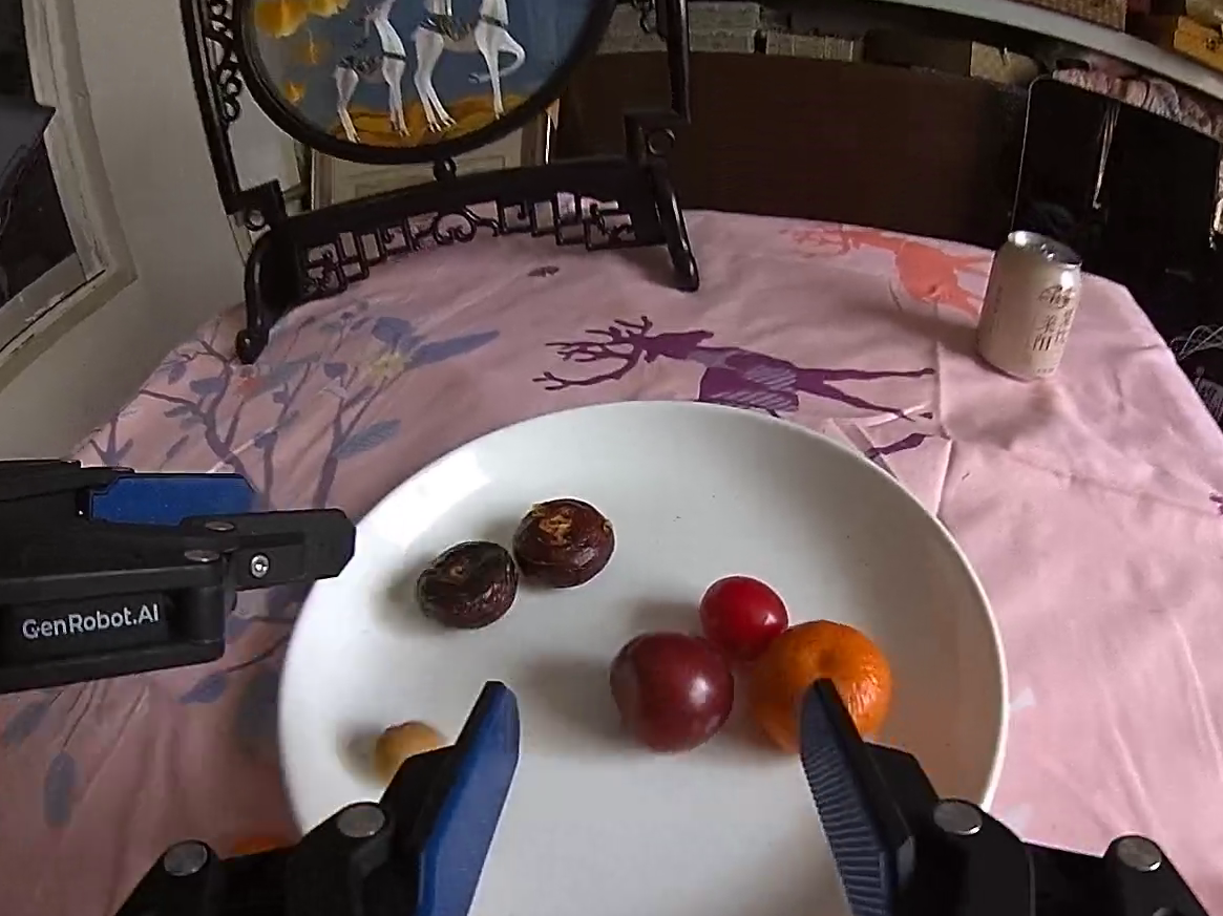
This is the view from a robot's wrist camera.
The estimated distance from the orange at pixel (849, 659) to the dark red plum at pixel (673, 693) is 6 centimeters.
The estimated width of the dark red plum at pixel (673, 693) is 4 centimeters.
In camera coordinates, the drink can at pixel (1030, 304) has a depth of 34 centimeters.
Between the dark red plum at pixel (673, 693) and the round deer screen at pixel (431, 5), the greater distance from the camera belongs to the round deer screen.
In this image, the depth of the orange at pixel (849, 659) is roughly 19 centimeters.
